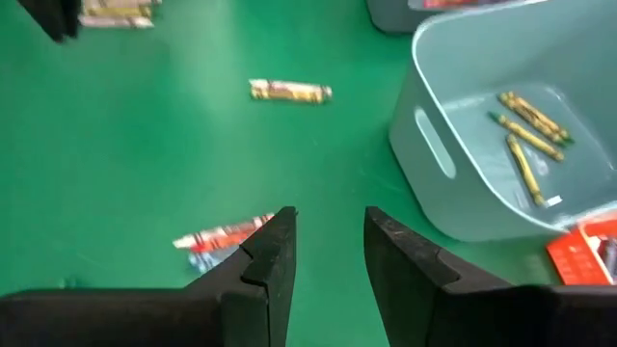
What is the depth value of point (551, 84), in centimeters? 38.3 centimeters
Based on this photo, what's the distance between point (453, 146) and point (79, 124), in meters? 0.358 meters
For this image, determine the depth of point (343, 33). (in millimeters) 413 millimeters
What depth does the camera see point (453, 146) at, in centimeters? 21.7 centimeters
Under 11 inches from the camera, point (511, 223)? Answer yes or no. Yes
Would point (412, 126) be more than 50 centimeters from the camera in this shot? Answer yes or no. No
